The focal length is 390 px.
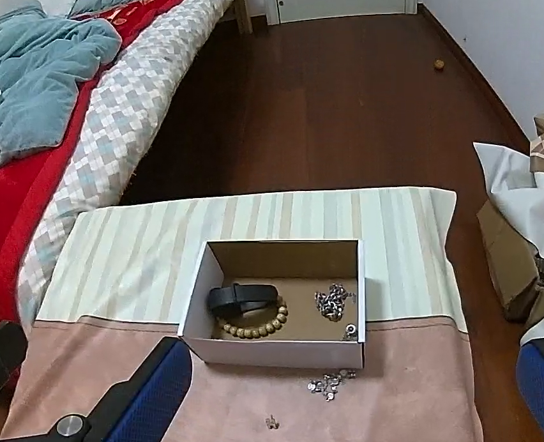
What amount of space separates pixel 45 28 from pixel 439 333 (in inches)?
51.38

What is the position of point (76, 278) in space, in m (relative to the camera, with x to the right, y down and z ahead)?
(-0.305, 0.083, 0.549)

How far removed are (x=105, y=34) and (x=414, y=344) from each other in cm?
109.9

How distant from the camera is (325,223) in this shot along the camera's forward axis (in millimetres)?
528

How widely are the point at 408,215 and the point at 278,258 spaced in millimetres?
190

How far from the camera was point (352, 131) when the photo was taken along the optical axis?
4.566 feet

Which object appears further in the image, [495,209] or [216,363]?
[495,209]

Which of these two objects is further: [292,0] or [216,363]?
[292,0]

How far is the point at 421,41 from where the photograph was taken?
1833mm

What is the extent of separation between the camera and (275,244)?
0.434m

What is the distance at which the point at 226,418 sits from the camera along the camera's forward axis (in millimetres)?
378

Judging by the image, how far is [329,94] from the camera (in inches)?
62.15

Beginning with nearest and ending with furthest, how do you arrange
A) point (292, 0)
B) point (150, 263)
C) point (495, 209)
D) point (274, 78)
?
point (150, 263)
point (495, 209)
point (274, 78)
point (292, 0)

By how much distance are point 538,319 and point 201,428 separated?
692 millimetres

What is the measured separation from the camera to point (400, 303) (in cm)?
42.5

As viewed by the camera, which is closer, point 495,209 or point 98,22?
point 495,209

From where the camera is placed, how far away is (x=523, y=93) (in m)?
1.066

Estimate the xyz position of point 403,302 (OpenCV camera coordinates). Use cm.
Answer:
(14.9, 9.4, 42.6)

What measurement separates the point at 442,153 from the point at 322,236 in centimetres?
91.1

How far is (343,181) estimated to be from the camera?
1.220 meters

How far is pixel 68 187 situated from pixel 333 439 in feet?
2.007

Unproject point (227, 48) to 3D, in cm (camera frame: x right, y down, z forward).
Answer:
(-29.0, -98.5, 211.9)

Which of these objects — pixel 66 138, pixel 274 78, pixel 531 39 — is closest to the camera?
pixel 66 138
